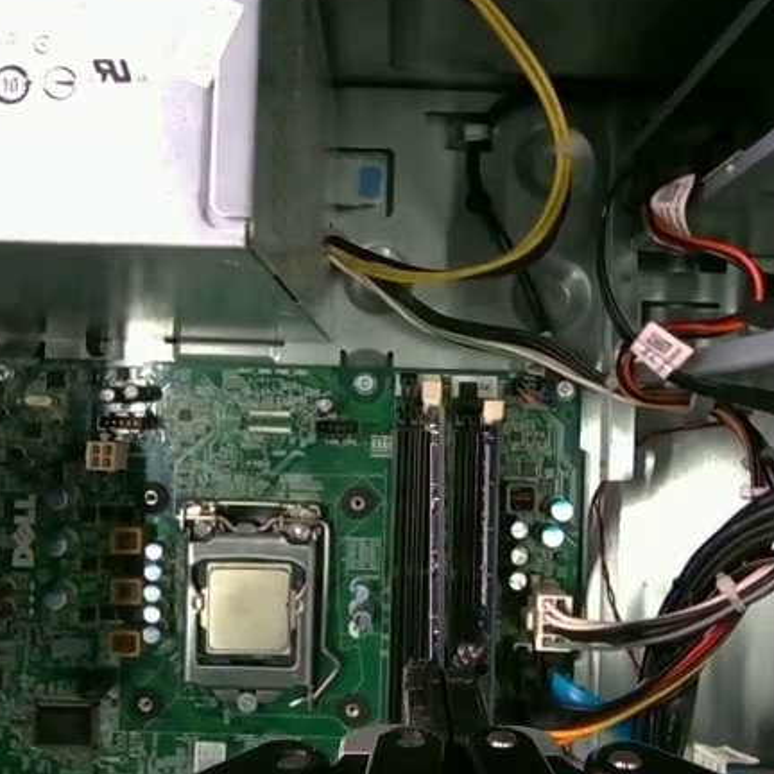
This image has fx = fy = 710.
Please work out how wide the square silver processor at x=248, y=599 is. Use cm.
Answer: approximately 3.1cm
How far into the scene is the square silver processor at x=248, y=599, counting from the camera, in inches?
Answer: approximately 9.9in
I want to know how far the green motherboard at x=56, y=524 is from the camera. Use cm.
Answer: approximately 25.7cm
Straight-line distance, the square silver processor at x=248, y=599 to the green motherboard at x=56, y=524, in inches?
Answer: approximately 3.0in
